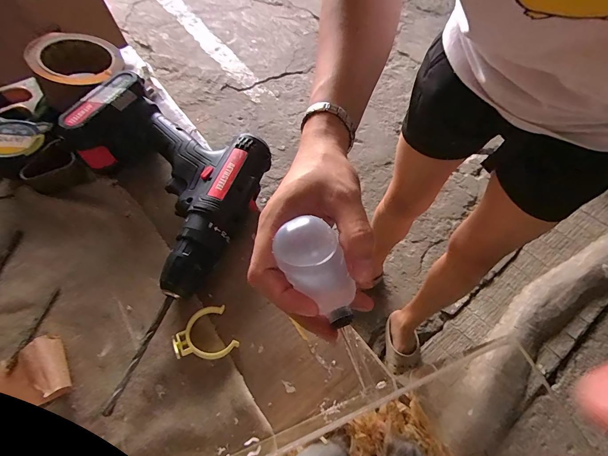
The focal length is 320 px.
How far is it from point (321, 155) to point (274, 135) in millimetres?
1295

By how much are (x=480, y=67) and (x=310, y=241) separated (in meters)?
0.385

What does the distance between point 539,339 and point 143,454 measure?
3.860ft

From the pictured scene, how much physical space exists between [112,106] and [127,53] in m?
0.220

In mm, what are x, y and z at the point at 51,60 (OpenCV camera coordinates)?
(-308, -205, 388)

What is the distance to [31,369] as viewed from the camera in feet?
0.785

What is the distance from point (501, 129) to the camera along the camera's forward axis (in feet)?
1.698

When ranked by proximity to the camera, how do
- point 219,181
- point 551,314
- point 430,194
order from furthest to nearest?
1. point 551,314
2. point 430,194
3. point 219,181

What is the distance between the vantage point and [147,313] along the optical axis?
0.289m

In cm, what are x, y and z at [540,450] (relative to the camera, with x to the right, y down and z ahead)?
(65.1, 61.2, 87.6)

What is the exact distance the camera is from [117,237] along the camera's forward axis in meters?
0.330

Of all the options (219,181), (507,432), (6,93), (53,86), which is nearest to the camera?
(219,181)

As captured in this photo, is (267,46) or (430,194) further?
(267,46)

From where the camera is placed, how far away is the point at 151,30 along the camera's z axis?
6.474 feet

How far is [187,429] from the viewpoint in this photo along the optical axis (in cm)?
24.1

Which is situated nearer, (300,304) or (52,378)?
(300,304)

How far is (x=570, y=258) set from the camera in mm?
1171

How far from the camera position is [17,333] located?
277 millimetres

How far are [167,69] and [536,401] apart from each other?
2.126 metres

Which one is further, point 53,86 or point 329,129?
point 53,86

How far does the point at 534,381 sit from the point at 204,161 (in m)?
1.162

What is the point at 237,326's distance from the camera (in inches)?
11.14

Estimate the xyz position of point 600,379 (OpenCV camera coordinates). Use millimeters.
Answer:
(65, 33, 70)
